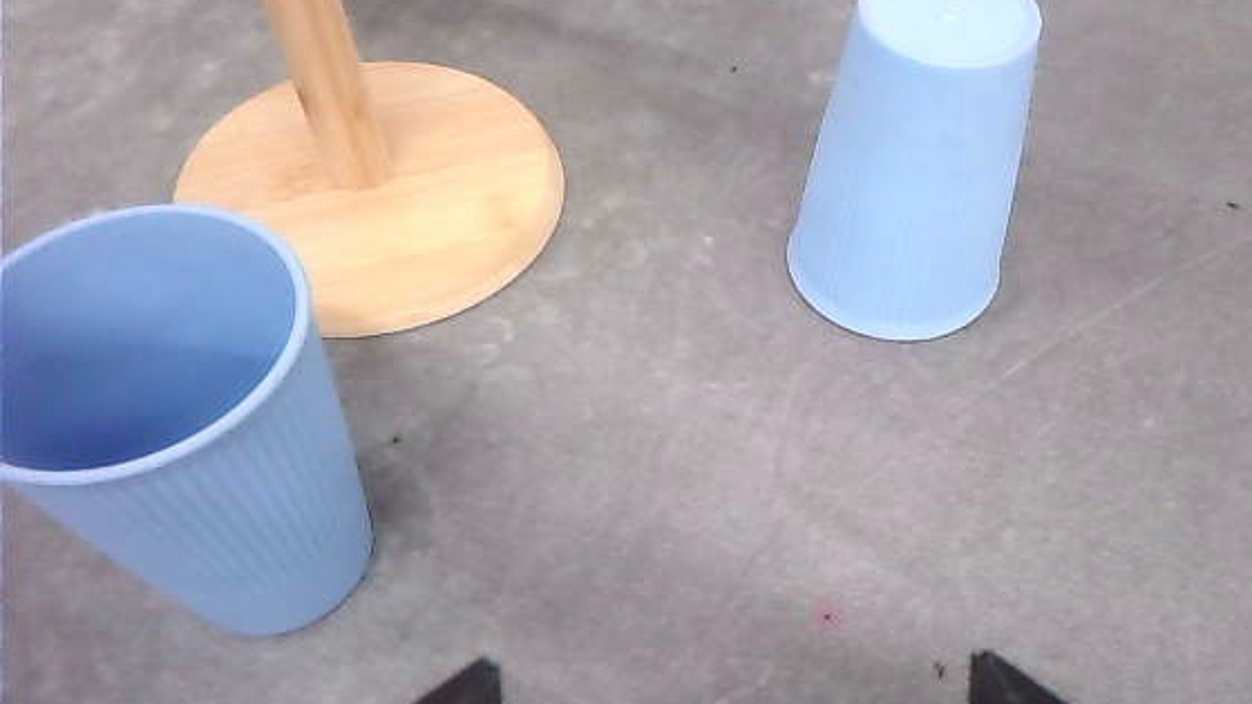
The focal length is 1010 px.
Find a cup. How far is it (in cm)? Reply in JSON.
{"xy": [171, 416], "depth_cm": 28.9}
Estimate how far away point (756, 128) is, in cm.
44.3
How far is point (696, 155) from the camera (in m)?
0.432
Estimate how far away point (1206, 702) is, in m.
0.301
